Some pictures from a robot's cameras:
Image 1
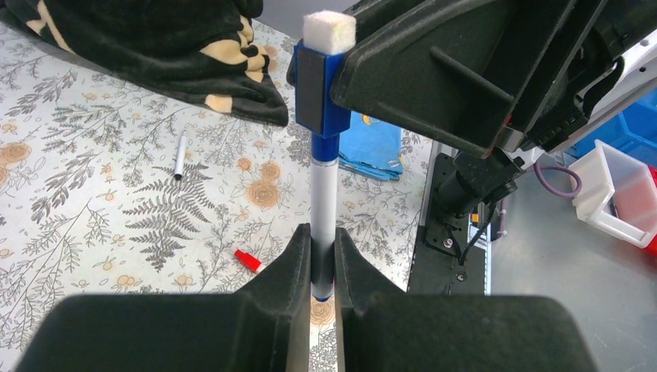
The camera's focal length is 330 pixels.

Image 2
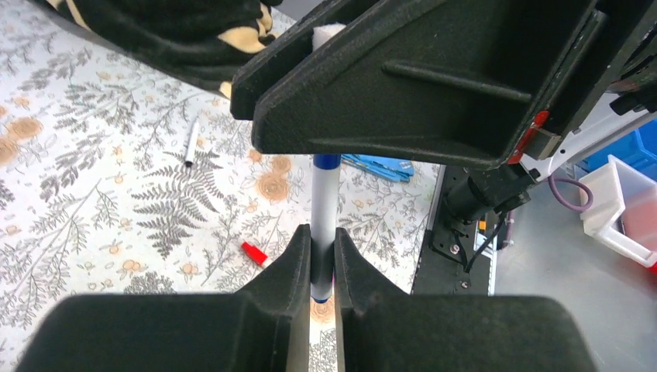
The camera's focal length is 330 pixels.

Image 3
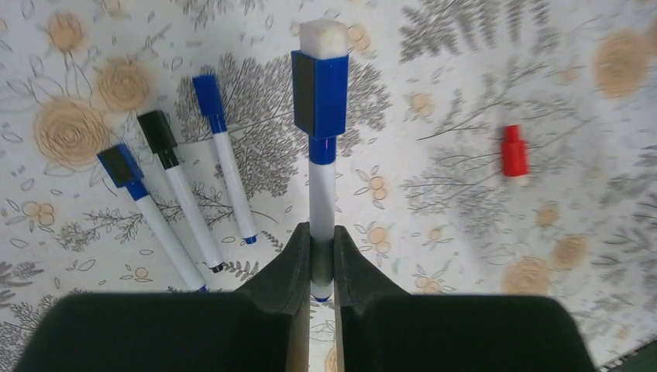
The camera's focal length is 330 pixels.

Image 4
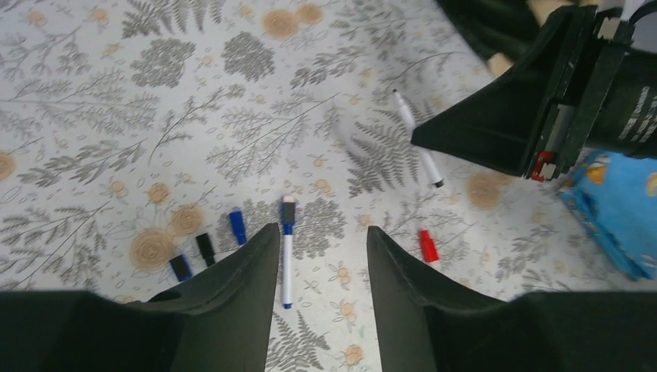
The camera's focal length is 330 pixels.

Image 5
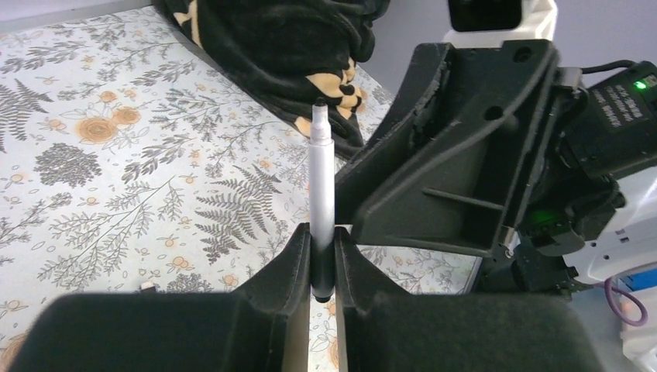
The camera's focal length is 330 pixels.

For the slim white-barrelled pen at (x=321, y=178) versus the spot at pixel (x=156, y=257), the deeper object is the spot at pixel (x=156, y=257).
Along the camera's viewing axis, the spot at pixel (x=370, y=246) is 49.4 cm out.
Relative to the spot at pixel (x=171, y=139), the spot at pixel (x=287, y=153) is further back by 7.0 cm.
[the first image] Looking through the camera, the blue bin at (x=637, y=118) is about 75.8 cm away.
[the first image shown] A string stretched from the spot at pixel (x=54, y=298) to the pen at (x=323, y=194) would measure 37.0 cm.
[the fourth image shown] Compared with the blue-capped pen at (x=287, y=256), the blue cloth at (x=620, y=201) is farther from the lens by 7.8 cm.
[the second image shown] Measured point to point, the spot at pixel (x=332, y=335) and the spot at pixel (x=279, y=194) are 19.4 cm apart.
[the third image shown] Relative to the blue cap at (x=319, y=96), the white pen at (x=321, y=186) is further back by 2.0 cm.
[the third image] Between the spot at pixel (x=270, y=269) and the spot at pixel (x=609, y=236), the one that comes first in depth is the spot at pixel (x=270, y=269).
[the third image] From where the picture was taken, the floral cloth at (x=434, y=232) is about 23.7 cm away.
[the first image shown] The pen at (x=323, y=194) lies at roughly 11.4 cm from the camera.
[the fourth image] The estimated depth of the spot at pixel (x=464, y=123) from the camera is 23.1 cm.
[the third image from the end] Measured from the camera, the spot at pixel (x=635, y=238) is 26.5 cm away.
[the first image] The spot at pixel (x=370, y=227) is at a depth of 49.4 cm.
